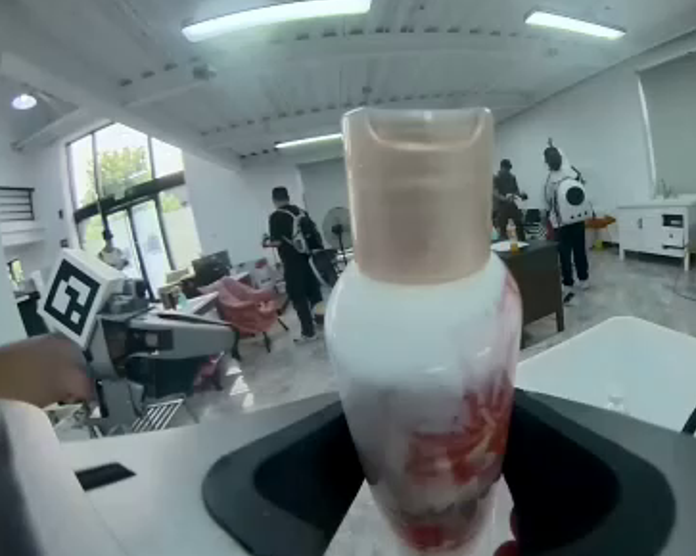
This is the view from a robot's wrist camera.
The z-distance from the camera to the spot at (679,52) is one hundred twenty-five centimetres.
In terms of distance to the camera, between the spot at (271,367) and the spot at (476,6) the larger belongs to the spot at (271,367).
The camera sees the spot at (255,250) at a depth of six hundred twenty-three centimetres.
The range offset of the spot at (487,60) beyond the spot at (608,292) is sixty-one centimetres.
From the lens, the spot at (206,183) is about five hundred eighty-six centimetres away.
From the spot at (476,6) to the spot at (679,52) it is two hundred seventy centimetres.
